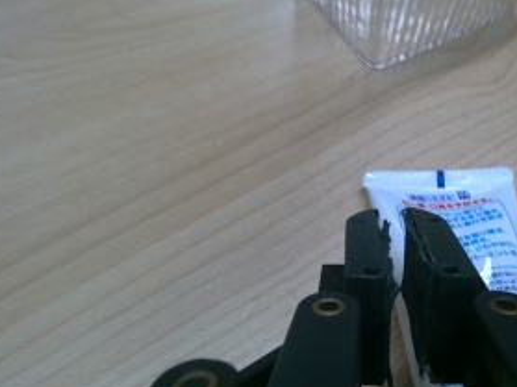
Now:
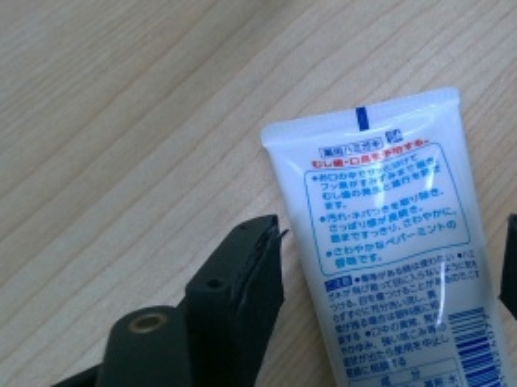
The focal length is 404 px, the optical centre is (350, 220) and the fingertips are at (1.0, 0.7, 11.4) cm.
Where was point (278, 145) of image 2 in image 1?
[376, 187]
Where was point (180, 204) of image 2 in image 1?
[289, 219]
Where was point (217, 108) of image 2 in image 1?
[329, 158]
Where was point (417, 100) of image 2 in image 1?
[483, 173]
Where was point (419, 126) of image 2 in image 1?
[484, 189]
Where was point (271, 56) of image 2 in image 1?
[373, 131]
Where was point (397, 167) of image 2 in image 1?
[467, 214]
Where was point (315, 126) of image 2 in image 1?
[406, 178]
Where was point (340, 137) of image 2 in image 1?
[422, 190]
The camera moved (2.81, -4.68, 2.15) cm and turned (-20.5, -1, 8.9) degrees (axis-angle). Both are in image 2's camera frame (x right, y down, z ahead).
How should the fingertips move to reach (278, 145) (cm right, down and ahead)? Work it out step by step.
In image 1: (376, 187)
Lens distortion: small
Corrected for the turn = (376, 187) rotated by (20.5, 1, -8.9) degrees = (368, 26)
Shift in y = 26 - 145 = -119 px
Pixels from centre = 26 - 220 = -194 px
Depth = (focal length · move down - pixels from centre · move ahead) / shift = (404 · (-4.68) - (-194) · 2.15) / (-119) = (-1890.72 - (-417.1)) / (-119) = -1473.62 / (-119) = 12.4 cm
Right of the camera = (x - centre x) · depth / focal length = (278 - 350) · 12.4 / 404 = -2.2 cm
Down from the camera = (y - centre y) · depth / focal length = (145 - 220) · 12.4 / 404 = -2.3 cm
Offset = (right, down, depth) - fingertips = (-2.2, -2.3, 12.4) - (1.0, 0.7, 11.4) = (-3.2, -3.0, 1.0) cm
If I closed now, would that point be between the fingertips? no
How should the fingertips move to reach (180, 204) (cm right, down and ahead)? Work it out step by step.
In image 1: (289, 219)
Lens distortion: small
Corrected for the turn = (289, 219) rotated by (20.5, 1, -8.9) degrees = (281, 79)
Shift in y = 79 - 204 = -125 px
Pixels from centre = 79 - 220 = -141 px
Depth = (focal length · move down - pixels from centre · move ahead) / shift = (404 · (-4.68) - (-141) · 2.15) / (-125) = (-1890.72 - (-303.15)) / (-125) = -1587.57 / (-125) = 12.7 cm
Right of the camera = (x - centre x) · depth / focal length = (180 - 350) · 12.7 / 404 = -5.3 cm
Down from the camera = (y - centre y) · depth / focal length = (204 - 220) · 12.7 / 404 = -0.5 cm
Offset = (right, down, depth) - fingertips = (-5.3, -0.5, 12.7) - (1.0, 0.7, 11.4) = (-6.3, -1.2, 1.3) cm
If I closed now, would that point be between the fingertips? no
